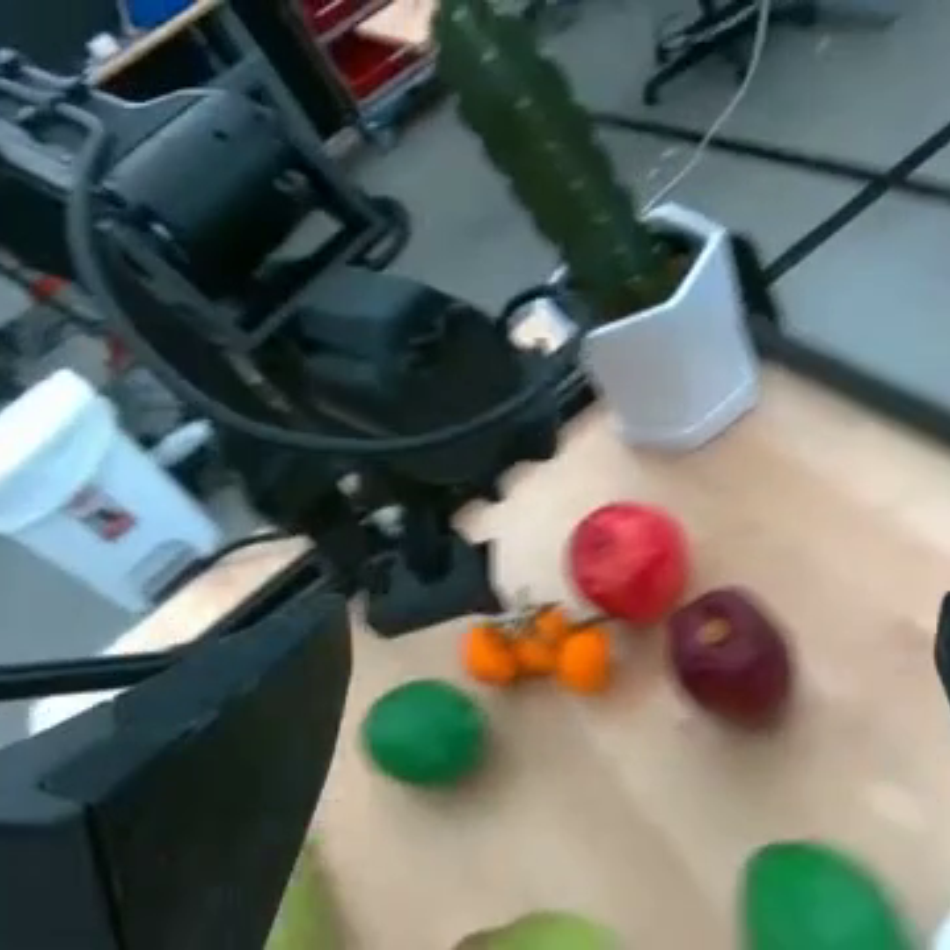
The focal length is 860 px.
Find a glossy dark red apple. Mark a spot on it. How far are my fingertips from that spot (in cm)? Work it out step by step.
Where the fingertips would meet: pixel (642, 625), depth ≈ 10.9 cm
Glossy dark red apple: pixel (729, 655), depth ≈ 44.5 cm
Ahead = object depth - fingertip depth = 44.5 - 10.9 = 33.6 cm
Right of the fingertips ≈ 7.8 cm
Down from the fingertips ≈ 7.3 cm
Total distance = sqrt(ahead^2 + right^2 + down^2) = sqrt(33.6^2 + 7.8^2 + 7.3^2) = 35.3 cm
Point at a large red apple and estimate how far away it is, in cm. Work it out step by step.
Position in the image: (629, 563)
Edge pixels: (568, 563), (687, 563)
Size in the image = 687 - 568 = 119 px
Real size ≈ 7.5 cm
Depth = focal length * real size / size in the image = 860 * 7.5 / 119 = 54.2 cm
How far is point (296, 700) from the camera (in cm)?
9.0
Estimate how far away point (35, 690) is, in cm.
63.0
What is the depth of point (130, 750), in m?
0.07
